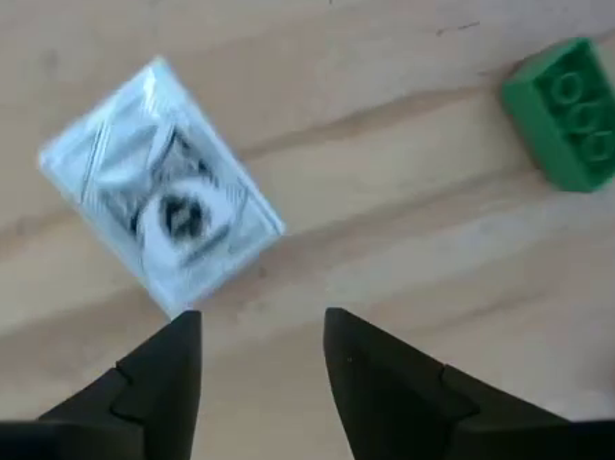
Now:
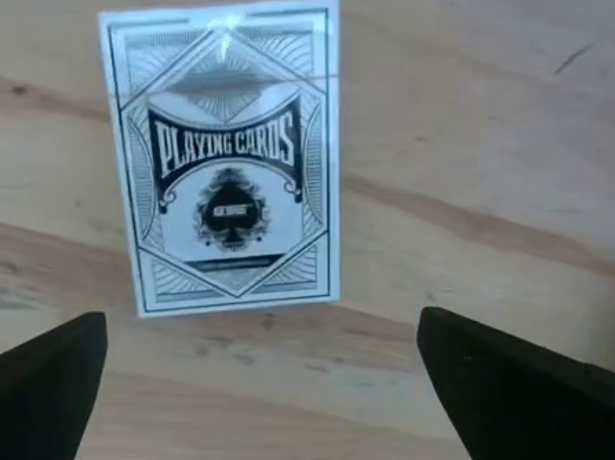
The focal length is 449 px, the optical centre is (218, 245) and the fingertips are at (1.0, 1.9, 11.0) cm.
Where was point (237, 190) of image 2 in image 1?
[175, 204]
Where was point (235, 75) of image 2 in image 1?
[131, 138]
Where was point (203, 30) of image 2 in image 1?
[96, 127]
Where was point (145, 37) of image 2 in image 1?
[69, 155]
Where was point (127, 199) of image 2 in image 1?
[118, 253]
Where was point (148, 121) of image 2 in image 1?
[100, 198]
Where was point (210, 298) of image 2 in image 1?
[207, 279]
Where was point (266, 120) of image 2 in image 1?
[167, 151]
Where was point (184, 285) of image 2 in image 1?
[186, 281]
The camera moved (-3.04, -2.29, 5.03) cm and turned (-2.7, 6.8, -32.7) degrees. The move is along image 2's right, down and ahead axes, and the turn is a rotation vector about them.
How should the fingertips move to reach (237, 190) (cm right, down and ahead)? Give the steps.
Same point in image 1: (175, 204)
Lens distortion: small
Corrected for the turn = (175, 204) rotated by (2.7, -6.8, 32.7) degrees = (159, 151)
Shift in x = 159 − 237 = -78 px
Pixels from centre = 159 − 218 = -59 px
Depth = (focal length × move right − pixels from centre × move ahead) / shift = (449 × (-3.04) − (-59) × 5.03) / (-78) = (-1364.96 − (-296.77)) / (-78) = -1068.19 / (-78) = 13.7 cm
Right of the camera = (x − centre x) × depth / focal length = (237 − 218) × 13.7 / 449 = 0.6 cm
Down from the camera = (y − centre y) × depth / focal length = (190 − 245) × 13.7 / 449 = -1.7 cm
From the fingertips = (right, down, depth) − fingertips = (0.6, -1.7, 13.7) − (1.0, 1.9, 11.0) = (-0.4, -3.6, 2.7) cm
Between the fingers? no
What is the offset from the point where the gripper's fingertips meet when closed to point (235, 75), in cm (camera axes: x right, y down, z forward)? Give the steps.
Same point in image 1: (131, 138)
Lens distortion: small
Corrected for the turn = (131, 138) rotated by (2.7, -6.8, 32.7) degrees = (157, 67)
Shift in x = 157 − 235 = -78 px
Pixels from centre = 157 − 218 = -61 px
Depth = (focal length × move right − pixels from centre × move ahead) / shift = (449 × (-3.04) − (-61) × 5.03) / (-78) = (-1364.96 − (-306.83)) / (-78) = -1058.13 / (-78) = 13.6 cm
Right of the camera = (x − centre x) × depth / focal length = (235 − 218) × 13.6 / 449 = 0.5 cm
Down from the camera = (y − centre y) × depth / focal length = (75 − 245) × 13.6 / 449 = -5.1 cm
From the fingertips = (right, down, depth) − fingertips = (0.5, -5.1, 13.6) − (1.0, 1.9, 11.0) = (-0.5, -7.0, 2.6) cm
Between the fingers? no
